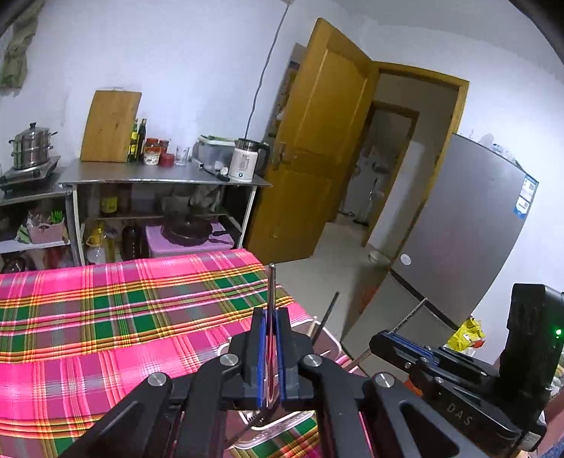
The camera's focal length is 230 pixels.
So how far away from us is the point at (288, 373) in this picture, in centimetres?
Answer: I'd estimate 7.1 centimetres.
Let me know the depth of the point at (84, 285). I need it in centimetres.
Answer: That's 34.7 centimetres.
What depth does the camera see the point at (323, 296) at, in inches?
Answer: That's 70.6 inches.
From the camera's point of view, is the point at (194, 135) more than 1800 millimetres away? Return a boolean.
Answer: false
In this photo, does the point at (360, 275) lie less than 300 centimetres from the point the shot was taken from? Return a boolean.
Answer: true
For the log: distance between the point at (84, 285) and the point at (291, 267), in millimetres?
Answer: ~1769 millimetres
